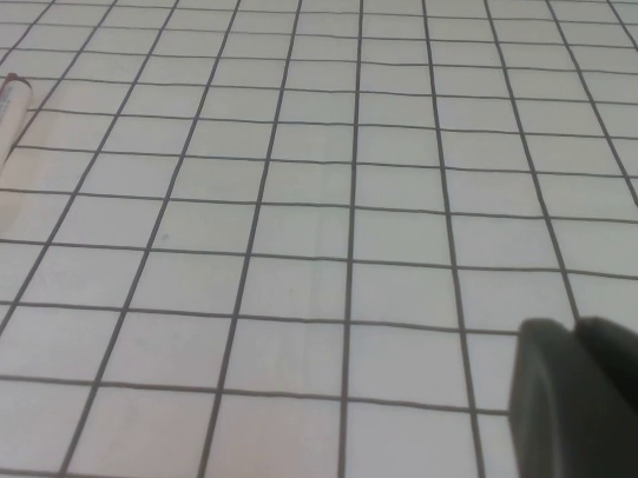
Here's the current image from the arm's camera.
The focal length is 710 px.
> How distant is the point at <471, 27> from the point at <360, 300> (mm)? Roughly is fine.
approximately 293 millimeters
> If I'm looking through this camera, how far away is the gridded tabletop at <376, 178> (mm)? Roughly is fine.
approximately 381 millimeters
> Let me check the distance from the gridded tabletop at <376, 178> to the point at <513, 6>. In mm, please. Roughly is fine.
approximately 253 millimeters
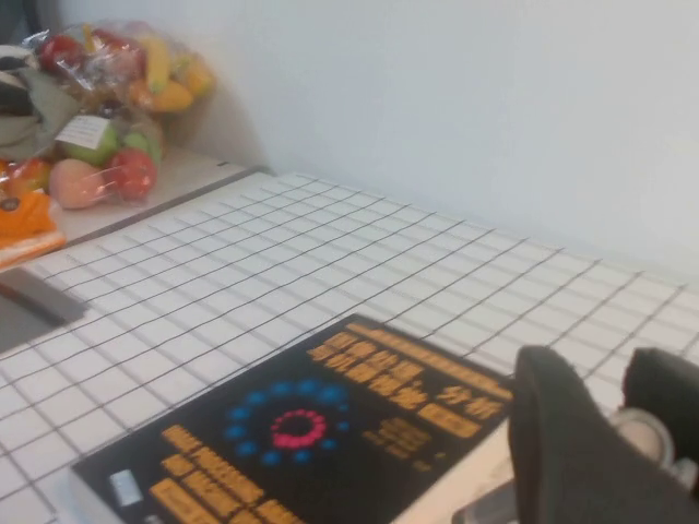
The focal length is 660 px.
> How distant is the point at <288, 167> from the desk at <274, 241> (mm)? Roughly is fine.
approximately 312 millimeters
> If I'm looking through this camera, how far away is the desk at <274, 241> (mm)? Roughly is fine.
approximately 890 millimeters
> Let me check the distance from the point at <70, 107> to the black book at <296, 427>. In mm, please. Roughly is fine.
approximately 839 millimeters
